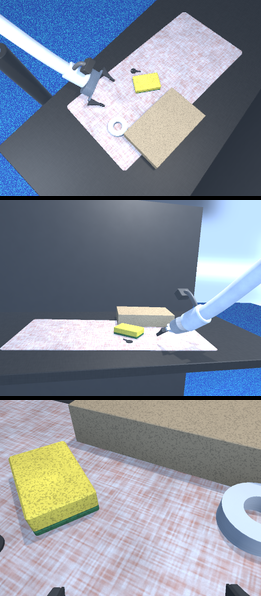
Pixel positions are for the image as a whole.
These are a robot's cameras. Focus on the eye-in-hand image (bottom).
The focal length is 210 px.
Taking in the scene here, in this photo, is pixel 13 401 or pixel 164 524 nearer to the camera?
pixel 164 524

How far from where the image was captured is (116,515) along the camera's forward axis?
0.675 ft

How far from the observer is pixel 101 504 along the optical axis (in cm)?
21.6

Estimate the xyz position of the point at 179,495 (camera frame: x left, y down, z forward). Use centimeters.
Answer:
(-5.0, -0.3, 22.2)

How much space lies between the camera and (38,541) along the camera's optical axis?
0.618ft

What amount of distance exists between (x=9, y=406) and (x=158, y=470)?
298mm

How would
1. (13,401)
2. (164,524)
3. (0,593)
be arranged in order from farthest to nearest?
1. (13,401)
2. (164,524)
3. (0,593)

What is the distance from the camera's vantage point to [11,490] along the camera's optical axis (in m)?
0.232

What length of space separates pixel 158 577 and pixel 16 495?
169 millimetres

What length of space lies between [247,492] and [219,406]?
10.8 centimetres

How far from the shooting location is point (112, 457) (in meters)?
0.267

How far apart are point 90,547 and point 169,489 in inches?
3.96

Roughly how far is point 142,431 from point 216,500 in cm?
10.6

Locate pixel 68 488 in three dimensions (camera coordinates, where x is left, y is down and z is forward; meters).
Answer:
(0.056, -0.009, 0.194)

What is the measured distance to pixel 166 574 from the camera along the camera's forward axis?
0.166 m

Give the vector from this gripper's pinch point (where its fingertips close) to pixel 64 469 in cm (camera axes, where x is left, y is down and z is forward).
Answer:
(7.4, -8.6, 8.1)

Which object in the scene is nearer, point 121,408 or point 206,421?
point 206,421

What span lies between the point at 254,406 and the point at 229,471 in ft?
0.287

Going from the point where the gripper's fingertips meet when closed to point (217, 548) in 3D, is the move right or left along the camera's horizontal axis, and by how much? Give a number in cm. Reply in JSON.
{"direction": "right", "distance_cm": 6.4}

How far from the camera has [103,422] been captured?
248mm

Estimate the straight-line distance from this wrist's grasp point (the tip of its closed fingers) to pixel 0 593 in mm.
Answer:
110

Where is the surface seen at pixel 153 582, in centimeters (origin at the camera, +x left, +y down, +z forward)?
(-1.8, 6.4, 16.2)

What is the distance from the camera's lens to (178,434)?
214 millimetres

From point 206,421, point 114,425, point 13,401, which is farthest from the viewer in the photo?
point 13,401

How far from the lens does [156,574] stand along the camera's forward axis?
0.166 m
